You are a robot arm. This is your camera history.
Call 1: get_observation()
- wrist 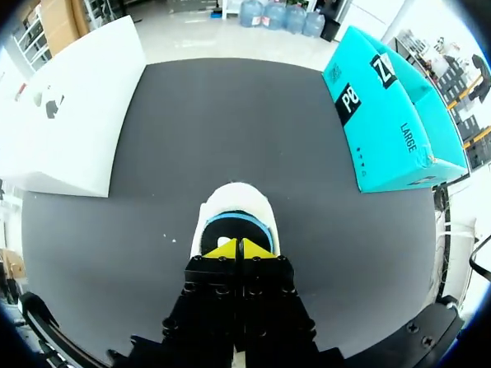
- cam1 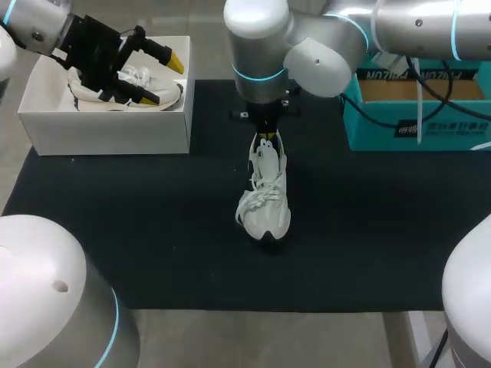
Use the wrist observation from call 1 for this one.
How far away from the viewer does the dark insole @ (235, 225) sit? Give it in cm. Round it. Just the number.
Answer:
12
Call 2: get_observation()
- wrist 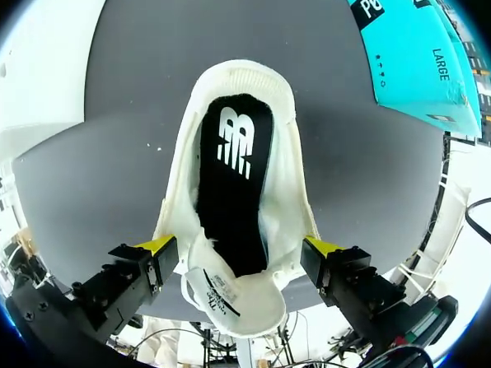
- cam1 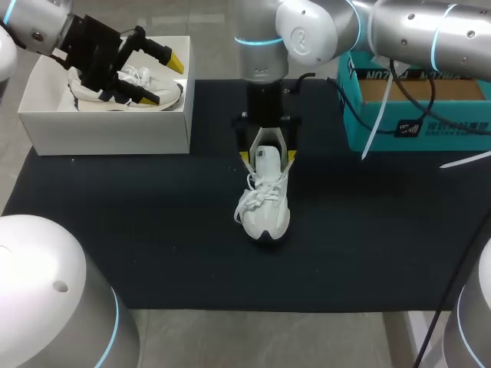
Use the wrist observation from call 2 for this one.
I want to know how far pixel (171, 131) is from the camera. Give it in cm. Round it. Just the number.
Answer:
17
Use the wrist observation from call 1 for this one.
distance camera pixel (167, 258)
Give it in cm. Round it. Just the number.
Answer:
20
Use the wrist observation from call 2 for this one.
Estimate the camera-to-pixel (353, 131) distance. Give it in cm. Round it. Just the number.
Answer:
19
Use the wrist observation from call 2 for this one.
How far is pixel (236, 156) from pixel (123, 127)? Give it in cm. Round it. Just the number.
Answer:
14
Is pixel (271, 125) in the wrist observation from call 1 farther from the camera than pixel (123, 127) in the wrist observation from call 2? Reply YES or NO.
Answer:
YES
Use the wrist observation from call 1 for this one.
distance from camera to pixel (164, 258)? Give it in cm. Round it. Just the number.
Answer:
20
